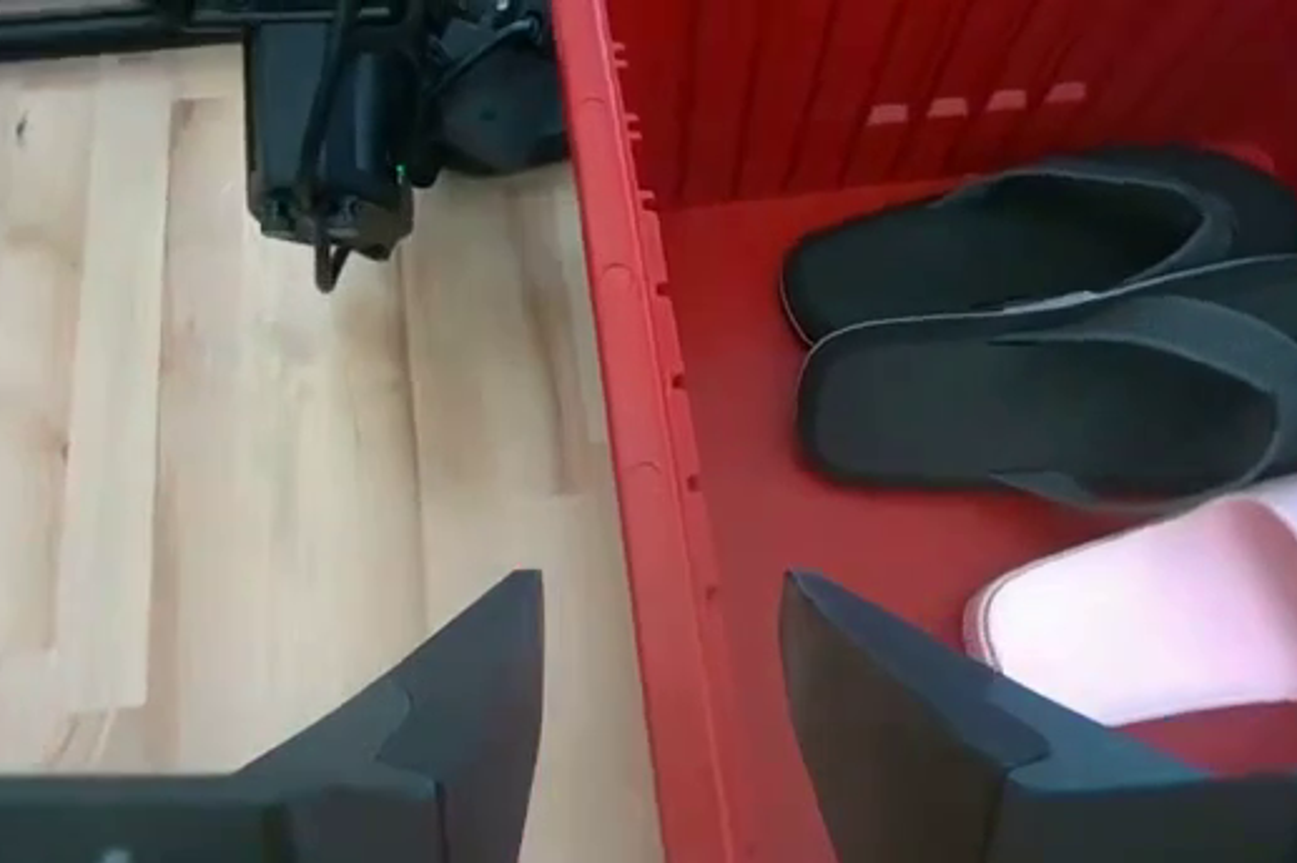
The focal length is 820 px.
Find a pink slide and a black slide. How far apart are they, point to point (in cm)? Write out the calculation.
Pink slide: at (1230, 605), depth ≈ 36.2 cm
Black slide: at (1095, 222), depth ≈ 43.6 cm
Difference in the image plane ≈ 19.4 cm
Depth difference = 43.6 − 36.2 = 7.4 cm
Total distance = √(difference in the image plane² + depth difference²) = √(19.4² + 7.4²) = 20.8 cm
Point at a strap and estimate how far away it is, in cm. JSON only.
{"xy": [1195, 329], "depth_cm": 34.6}
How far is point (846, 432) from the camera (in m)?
0.40
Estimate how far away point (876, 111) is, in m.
0.43
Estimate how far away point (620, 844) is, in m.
0.38
